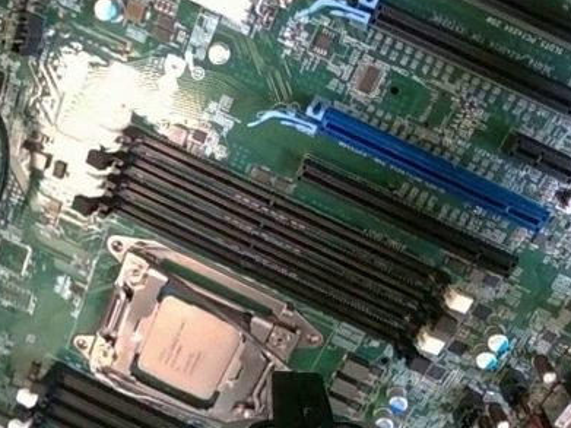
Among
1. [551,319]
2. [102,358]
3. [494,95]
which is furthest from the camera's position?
[102,358]

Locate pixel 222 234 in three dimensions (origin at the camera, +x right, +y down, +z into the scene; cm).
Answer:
(-2.6, 0.9, 23.8)

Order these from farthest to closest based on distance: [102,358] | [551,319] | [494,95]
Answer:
[102,358] > [551,319] > [494,95]

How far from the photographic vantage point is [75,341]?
10.54 inches

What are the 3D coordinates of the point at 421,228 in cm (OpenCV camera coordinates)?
(5.1, 0.6, 22.2)

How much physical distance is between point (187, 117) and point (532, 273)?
15.0 cm

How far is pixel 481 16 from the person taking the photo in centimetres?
20.6

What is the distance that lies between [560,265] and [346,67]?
113mm

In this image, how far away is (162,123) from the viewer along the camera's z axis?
0.758ft

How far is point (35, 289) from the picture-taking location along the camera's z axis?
26.3cm

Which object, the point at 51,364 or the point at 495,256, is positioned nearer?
the point at 495,256

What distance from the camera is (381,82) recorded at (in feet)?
0.712

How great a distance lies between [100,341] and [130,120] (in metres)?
0.105

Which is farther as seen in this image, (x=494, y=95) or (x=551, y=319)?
(x=551, y=319)

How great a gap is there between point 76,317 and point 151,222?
0.215 feet

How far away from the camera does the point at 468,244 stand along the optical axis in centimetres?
22.0

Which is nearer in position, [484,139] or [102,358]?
[484,139]

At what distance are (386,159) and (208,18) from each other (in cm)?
8.5

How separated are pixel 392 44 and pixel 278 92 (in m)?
0.045

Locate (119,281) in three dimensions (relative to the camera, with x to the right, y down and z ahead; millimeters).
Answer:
(-74, 30, 249)

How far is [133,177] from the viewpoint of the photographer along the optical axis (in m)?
0.238

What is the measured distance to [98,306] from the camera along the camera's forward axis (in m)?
0.261

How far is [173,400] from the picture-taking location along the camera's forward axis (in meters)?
0.265
